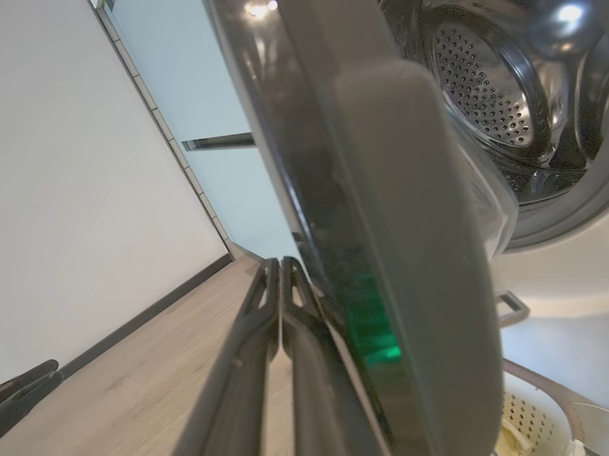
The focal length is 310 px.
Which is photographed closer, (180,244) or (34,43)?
(34,43)

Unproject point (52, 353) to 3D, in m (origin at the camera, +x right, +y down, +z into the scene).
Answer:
(-0.834, 0.416, 0.948)

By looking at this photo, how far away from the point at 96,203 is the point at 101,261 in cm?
19.6

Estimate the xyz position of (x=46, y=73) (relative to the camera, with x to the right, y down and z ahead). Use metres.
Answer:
(-0.711, -0.430, 0.782)

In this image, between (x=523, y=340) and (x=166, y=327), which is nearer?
(x=523, y=340)

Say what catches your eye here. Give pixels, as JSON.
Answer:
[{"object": "steel drum", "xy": [486, 82]}]

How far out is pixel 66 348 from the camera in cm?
97.2

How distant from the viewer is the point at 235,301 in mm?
1005

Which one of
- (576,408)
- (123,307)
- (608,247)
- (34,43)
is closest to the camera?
(608,247)

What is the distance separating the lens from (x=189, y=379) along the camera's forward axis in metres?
0.782

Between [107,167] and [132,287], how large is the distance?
16.66 inches

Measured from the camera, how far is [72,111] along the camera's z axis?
82.3cm

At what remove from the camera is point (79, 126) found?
83.6 centimetres

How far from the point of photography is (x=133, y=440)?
2.189 ft

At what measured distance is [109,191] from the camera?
3.053ft

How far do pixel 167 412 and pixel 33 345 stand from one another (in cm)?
57.5

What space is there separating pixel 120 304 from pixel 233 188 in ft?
2.074

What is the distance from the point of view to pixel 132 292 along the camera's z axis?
3.471ft
